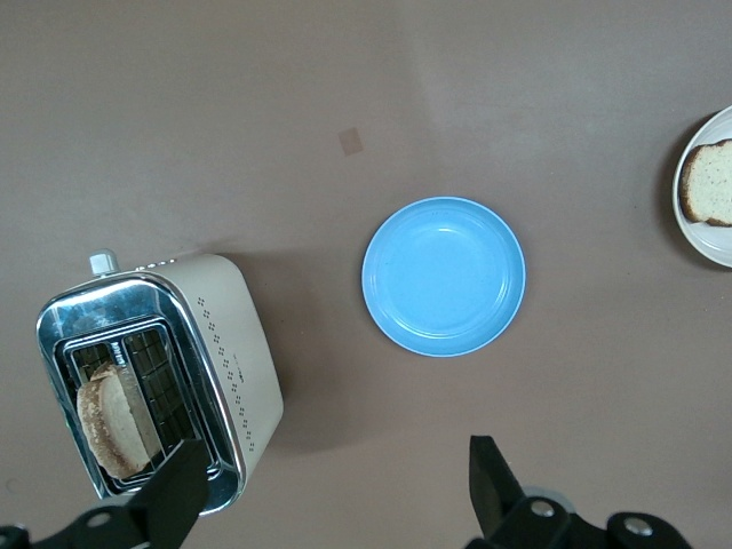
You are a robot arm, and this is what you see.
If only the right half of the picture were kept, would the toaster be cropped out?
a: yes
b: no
a
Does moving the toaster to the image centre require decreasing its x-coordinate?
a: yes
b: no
b
